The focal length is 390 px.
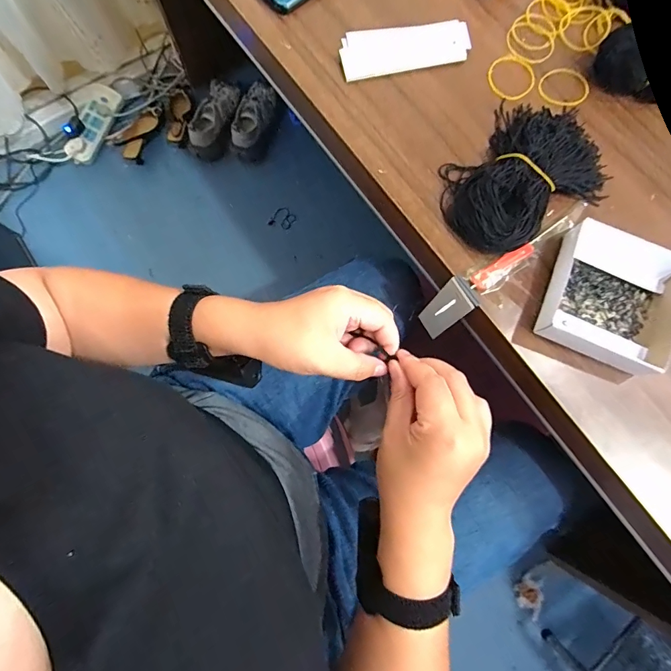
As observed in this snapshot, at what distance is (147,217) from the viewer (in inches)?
48.30

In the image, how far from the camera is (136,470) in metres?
0.21

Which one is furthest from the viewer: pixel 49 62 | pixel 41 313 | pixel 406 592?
pixel 49 62

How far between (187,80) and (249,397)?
1250 mm

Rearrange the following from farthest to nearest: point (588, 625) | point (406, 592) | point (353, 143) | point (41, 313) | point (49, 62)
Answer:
point (49, 62) > point (588, 625) > point (353, 143) > point (41, 313) > point (406, 592)

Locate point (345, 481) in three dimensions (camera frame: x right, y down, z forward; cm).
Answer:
(1.2, 18.2, 49.0)

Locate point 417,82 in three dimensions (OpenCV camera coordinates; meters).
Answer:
(0.082, -0.253, 0.393)

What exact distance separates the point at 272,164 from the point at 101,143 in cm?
50.6

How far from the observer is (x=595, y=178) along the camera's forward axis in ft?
1.21

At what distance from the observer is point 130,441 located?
218mm

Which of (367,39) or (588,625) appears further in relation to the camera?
(588,625)

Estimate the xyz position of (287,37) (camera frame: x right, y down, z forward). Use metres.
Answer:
(-0.050, -0.313, 0.412)

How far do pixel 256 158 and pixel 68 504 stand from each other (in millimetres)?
1165

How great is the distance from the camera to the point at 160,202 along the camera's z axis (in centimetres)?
121.8

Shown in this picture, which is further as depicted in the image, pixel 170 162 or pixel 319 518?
pixel 170 162

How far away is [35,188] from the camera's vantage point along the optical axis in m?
1.15

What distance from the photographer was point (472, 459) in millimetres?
260

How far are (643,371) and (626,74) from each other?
0.29 meters

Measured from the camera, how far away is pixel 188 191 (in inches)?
47.89

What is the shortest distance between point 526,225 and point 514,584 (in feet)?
3.31

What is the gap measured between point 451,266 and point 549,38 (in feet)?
0.93

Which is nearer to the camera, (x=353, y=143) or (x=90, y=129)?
(x=353, y=143)

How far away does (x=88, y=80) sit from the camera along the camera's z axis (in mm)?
1153
